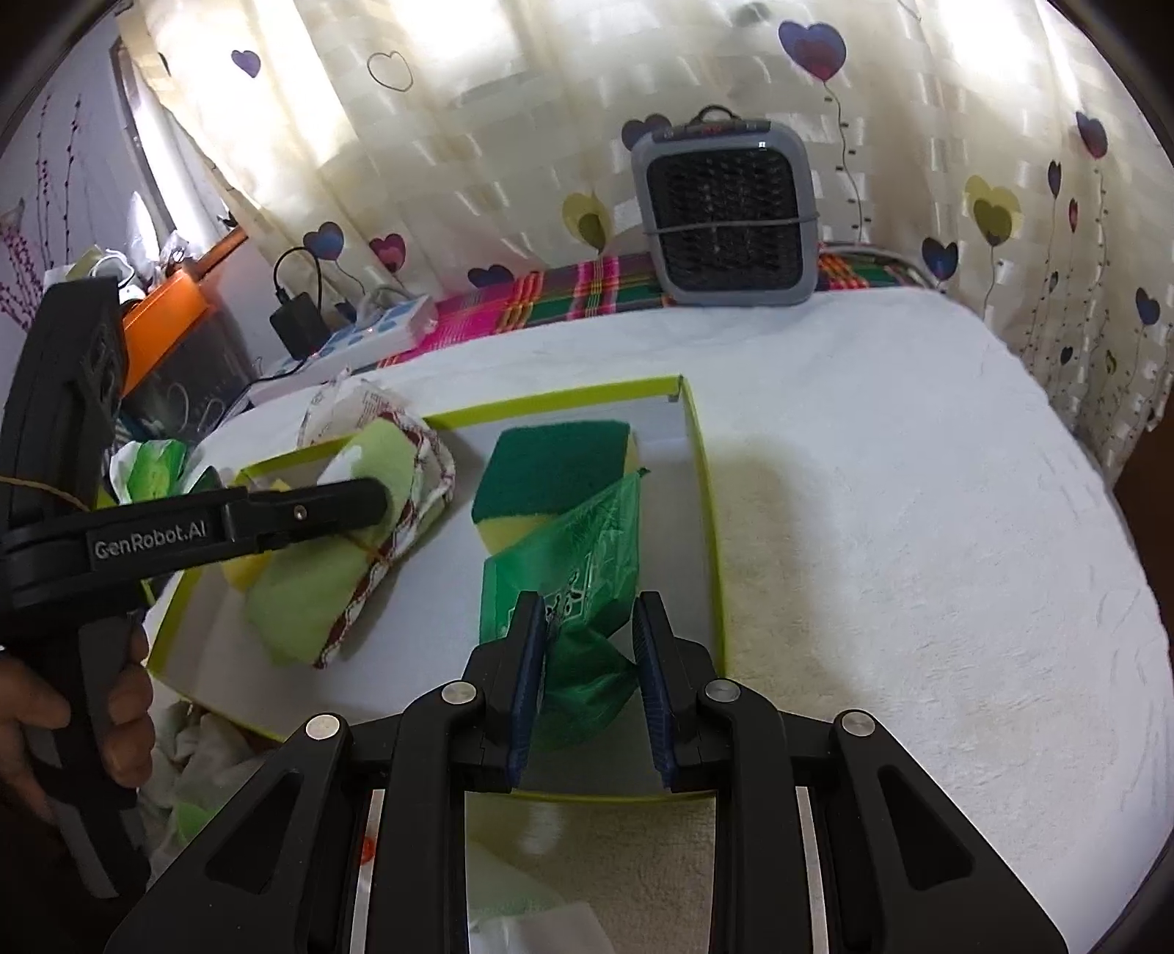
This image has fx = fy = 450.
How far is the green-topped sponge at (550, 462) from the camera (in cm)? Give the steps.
Actual span ≈ 6.4 cm
Opposite edges: (473, 509), (620, 422)
Span in the image = √((620 − 473)² + (509 − 422)²) = 171 px
Depth = focal length × actual span / span in the image = 450 × 6.4 / 171 = 16.8 cm
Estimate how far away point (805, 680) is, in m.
0.120
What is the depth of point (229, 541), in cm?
8.9
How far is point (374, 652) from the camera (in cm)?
16.1
